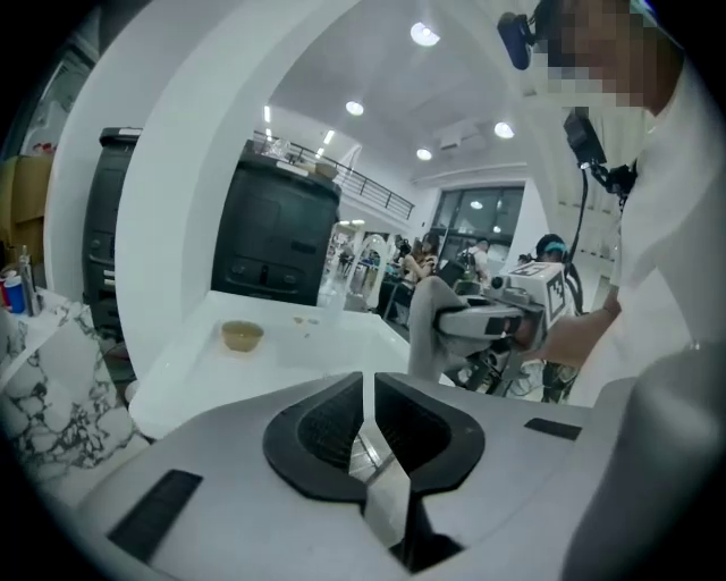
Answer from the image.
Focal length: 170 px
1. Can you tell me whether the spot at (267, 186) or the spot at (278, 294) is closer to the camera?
The spot at (267, 186) is closer to the camera.
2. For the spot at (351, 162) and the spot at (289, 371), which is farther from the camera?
The spot at (351, 162) is the more distant one.
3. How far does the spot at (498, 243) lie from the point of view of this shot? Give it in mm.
Maybe 3988 millimeters.
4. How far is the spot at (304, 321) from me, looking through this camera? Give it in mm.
That's 583 millimeters.
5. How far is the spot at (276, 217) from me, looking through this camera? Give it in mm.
I'd estimate 648 millimeters.
